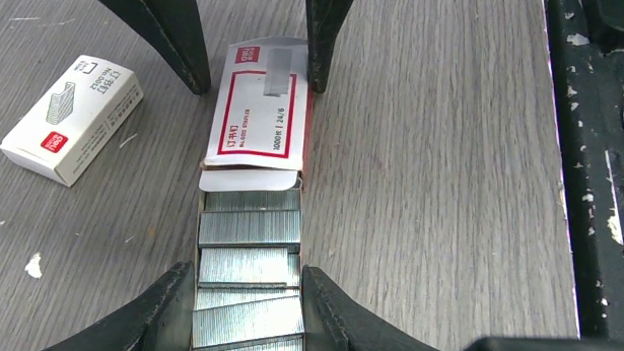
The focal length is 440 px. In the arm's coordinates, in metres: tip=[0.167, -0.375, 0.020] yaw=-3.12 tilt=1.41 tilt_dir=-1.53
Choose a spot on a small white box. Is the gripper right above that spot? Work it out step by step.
Small white box: pixel (65, 129)
Going straight down, the gripper lands at: (247, 275)
Gap right in the picture ≈ -0.072 m
Gap up in the picture ≈ 0.061 m
Picture right, in the arm's axes = (cos(yaw), sin(yaw)) = (cos(-3.12), sin(-3.12)) = (-1.000, -0.022)
Picture up, in the arm's axes = (-sin(yaw), cos(yaw)) = (0.022, -1.000)
Move = gap right × picture right + gap up × picture up = -0.072 × (-1.000, -0.022) + 0.061 × (0.022, -1.000) = (0.073, -0.059) m
New position = tip + move = (0.167, -0.375) + (0.073, -0.059) = (0.240, -0.434) m
Length of the move = √(0.073² + (-0.059)²) = 0.094 m
Lined up (within 0.02 m)? 0.094 ≥ 0.02, so no
